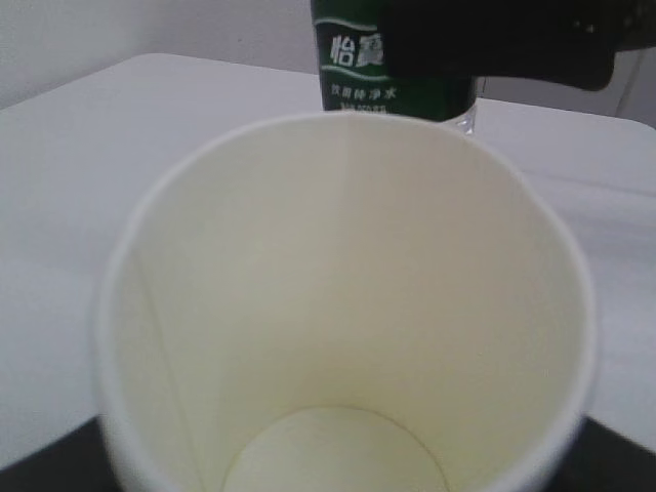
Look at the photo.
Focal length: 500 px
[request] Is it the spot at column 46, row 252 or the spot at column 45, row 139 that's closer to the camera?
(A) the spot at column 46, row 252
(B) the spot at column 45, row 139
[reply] A
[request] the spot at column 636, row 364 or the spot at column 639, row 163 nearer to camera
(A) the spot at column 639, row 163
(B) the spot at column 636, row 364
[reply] B
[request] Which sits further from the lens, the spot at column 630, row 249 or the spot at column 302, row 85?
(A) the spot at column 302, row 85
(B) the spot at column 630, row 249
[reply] A
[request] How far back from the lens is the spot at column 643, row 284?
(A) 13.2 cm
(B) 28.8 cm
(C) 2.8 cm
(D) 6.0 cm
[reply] B
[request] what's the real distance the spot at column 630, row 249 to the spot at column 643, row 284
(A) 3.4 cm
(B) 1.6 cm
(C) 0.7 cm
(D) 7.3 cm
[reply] A
